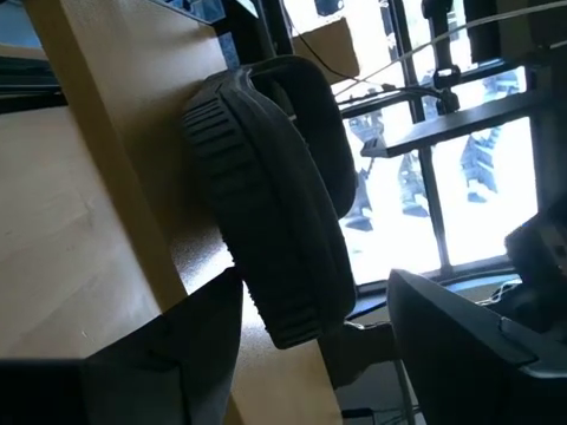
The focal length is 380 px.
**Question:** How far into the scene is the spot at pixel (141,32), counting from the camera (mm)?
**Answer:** That's 162 mm.

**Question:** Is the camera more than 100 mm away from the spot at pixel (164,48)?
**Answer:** yes

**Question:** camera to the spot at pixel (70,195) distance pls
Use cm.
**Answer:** Its depth is about 30.2 cm.

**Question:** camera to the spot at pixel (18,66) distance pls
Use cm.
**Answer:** It's about 26.3 cm away.

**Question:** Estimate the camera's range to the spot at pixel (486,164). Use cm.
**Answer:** It's roughly 263.7 cm from the lens.

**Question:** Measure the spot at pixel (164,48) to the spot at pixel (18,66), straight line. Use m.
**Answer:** Around 0.155 m.

